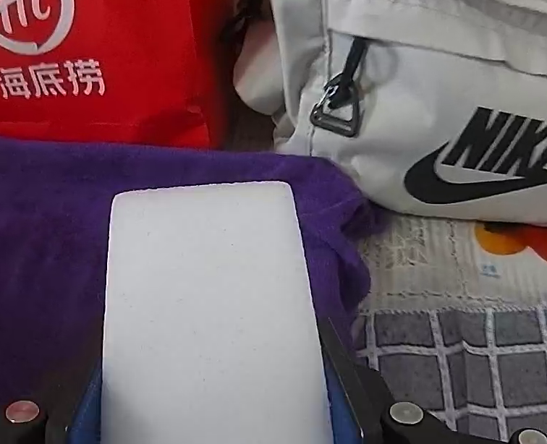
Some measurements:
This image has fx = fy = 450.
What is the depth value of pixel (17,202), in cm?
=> 30.7 cm
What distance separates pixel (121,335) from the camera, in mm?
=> 97 mm
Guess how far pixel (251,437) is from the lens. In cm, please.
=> 8.8 cm
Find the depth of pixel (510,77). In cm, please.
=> 23.3 cm
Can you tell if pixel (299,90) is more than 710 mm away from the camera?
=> No
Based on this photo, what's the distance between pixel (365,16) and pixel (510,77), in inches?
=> 3.8 in
